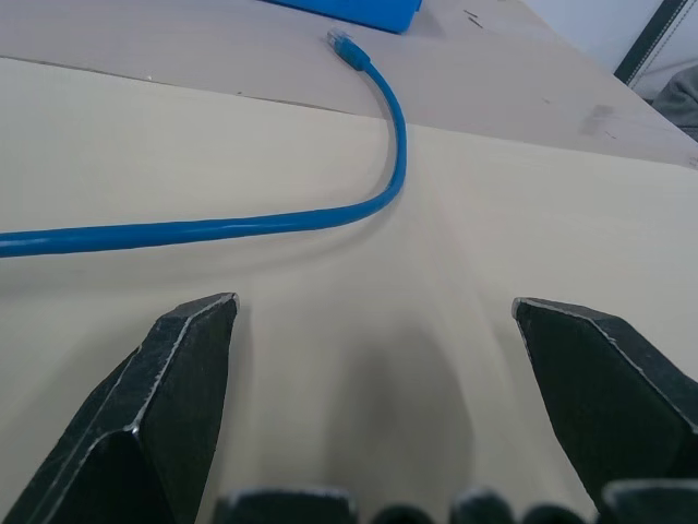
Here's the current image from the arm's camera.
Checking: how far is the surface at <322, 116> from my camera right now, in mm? From the viewpoint of this photo, the surface at <322, 116> is 179 mm away.
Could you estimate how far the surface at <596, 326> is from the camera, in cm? Along the camera's viewing axis, the surface at <596, 326> is 7.3 cm out.
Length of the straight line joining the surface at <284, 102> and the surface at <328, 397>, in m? The Euclidean distance from the surface at <284, 102> to the surface at <328, 397> measures 0.130 m.
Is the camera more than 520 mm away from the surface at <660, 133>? no
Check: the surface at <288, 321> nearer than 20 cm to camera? yes
